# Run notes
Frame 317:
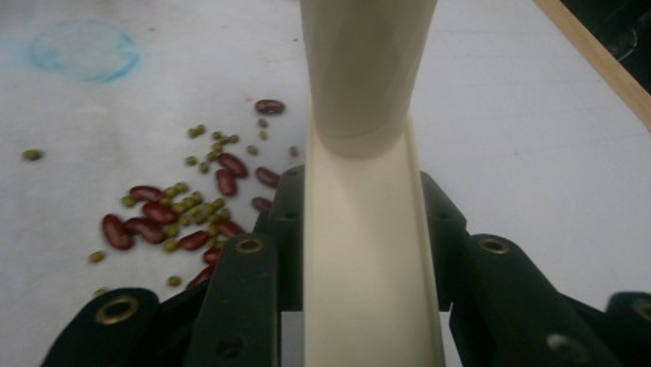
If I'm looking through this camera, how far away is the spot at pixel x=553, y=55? ~0.296 metres
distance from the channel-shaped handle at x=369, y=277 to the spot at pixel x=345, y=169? ~0.029 metres
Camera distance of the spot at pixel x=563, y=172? ~0.219 metres
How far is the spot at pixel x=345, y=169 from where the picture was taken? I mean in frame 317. ~0.088 metres
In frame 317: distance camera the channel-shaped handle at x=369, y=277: ~0.072 metres
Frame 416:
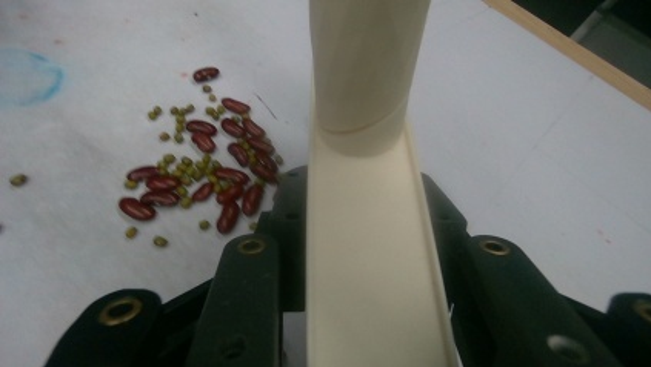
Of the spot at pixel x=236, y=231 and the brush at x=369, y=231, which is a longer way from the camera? The spot at pixel x=236, y=231
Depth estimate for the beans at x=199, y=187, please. ~0.160 metres
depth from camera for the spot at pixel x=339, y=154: ~0.093 metres
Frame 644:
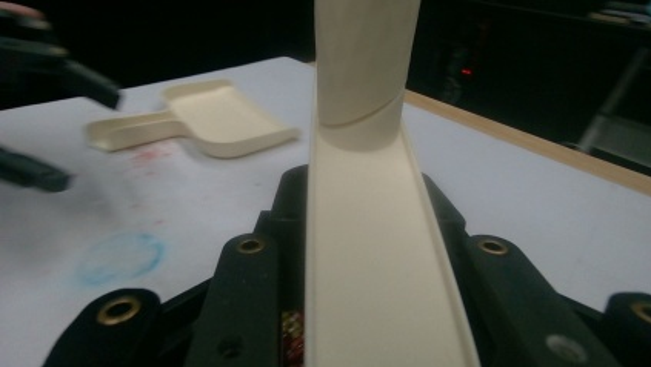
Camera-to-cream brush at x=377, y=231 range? ~0.078 metres
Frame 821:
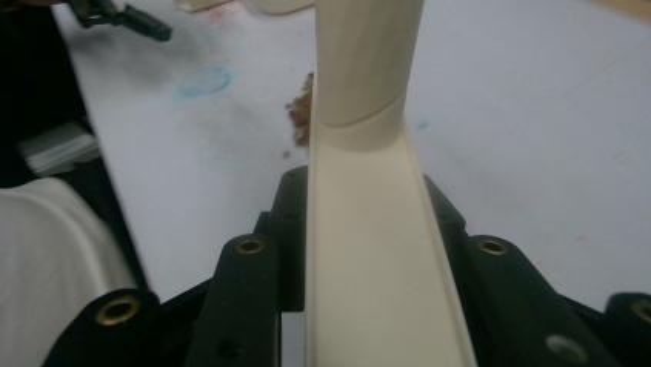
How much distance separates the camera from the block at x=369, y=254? ~0.074 metres
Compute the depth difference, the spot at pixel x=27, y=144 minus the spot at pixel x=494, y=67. ~0.914 metres
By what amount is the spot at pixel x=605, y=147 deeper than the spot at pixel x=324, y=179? ~0.155 metres
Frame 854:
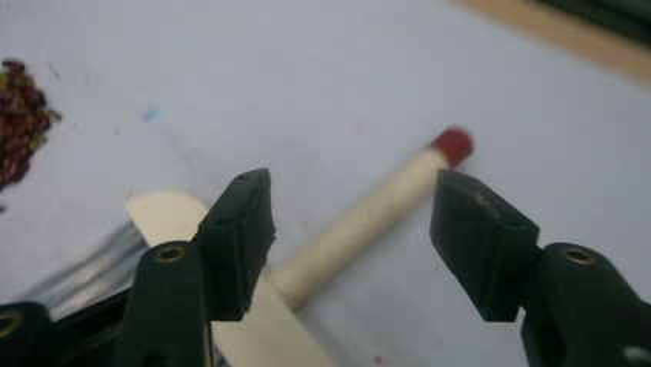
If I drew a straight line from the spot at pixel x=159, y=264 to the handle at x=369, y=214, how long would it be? ~0.134 metres
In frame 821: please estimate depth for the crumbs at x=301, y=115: ~0.285 metres
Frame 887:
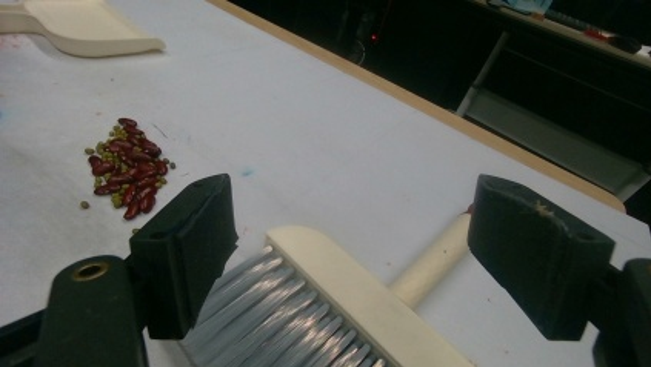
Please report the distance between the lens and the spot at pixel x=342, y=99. ~0.420 metres
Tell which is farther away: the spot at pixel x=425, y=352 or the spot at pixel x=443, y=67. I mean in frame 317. The spot at pixel x=443, y=67
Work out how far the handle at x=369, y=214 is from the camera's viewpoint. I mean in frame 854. ~0.186 metres
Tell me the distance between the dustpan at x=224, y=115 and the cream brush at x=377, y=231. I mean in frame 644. ~0.355 metres
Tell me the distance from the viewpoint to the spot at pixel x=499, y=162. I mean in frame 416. ~0.221 metres
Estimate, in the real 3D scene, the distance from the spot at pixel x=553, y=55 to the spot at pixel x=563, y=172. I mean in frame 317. ~0.139 metres
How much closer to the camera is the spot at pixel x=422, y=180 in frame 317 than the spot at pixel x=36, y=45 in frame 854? 0.155 metres
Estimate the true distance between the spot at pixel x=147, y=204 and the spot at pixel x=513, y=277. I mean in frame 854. ~0.166 metres
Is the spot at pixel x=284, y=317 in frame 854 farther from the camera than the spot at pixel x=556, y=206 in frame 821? No
